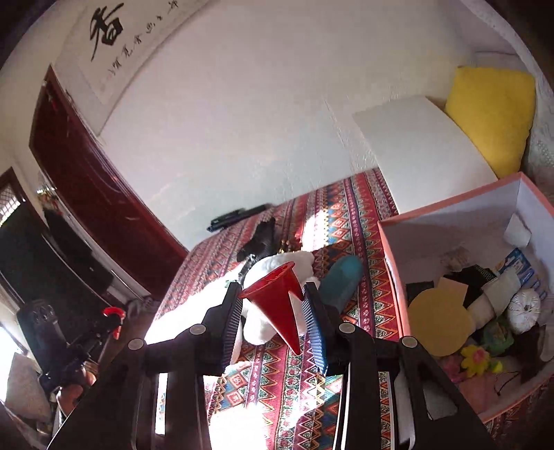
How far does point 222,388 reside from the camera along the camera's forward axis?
357mm

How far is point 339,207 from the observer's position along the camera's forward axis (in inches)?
23.43

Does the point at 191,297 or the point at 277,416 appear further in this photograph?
the point at 191,297

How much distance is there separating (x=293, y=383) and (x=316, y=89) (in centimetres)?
79.8

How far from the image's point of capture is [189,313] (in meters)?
0.61

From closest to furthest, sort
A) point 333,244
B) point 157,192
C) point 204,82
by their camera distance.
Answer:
point 333,244 → point 204,82 → point 157,192

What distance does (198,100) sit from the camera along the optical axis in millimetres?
650

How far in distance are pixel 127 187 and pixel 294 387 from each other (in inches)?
48.33

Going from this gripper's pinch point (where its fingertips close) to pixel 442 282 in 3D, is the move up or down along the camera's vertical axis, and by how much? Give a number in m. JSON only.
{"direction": "down", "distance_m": 0.035}

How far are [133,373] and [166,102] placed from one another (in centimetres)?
92.9

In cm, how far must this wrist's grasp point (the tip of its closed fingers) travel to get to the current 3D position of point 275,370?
30.1

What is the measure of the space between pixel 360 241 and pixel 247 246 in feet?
1.06

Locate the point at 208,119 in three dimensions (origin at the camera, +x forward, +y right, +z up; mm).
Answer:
(702, -245, 444)

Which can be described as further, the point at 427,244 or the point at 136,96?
the point at 136,96

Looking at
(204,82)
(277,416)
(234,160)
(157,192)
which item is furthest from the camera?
(157,192)

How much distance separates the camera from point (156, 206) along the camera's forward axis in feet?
3.42

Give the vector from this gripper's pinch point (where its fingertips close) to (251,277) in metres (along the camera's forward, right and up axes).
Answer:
(0.295, -0.044, -0.049)

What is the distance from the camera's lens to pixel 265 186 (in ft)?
2.84

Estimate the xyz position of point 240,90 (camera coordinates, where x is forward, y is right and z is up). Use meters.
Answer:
(0.616, -0.114, 0.506)

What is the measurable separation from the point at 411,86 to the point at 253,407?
0.99 meters

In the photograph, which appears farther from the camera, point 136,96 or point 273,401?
point 136,96

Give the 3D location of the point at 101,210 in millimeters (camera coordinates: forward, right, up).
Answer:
(1431, -1514, 223)

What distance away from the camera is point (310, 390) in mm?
278

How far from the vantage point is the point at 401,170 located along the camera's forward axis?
16.89 inches

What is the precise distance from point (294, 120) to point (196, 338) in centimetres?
74.7

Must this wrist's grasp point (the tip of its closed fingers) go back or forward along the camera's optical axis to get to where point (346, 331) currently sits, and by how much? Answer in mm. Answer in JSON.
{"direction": "back", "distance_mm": 54}

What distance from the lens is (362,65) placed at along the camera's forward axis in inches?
19.01
